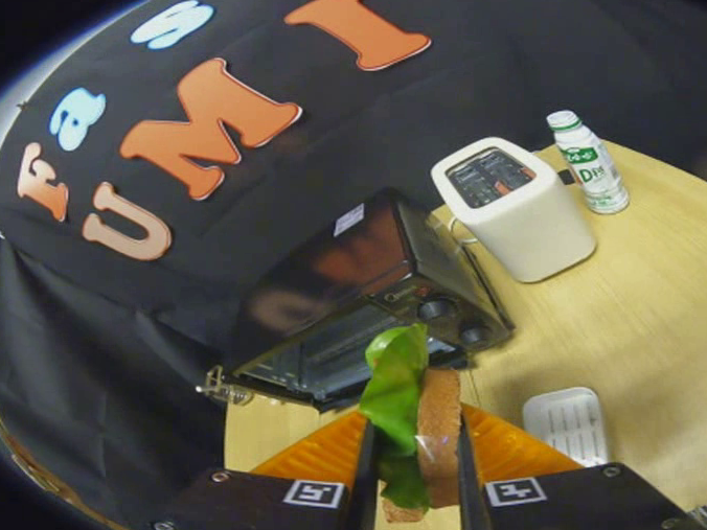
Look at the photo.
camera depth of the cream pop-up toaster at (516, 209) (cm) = 31
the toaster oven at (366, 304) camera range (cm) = 30
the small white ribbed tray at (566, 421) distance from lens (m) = 0.24
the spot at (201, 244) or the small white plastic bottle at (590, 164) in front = small white plastic bottle at (590, 164)
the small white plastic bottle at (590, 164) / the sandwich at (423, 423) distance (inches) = 16
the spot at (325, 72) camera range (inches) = 23
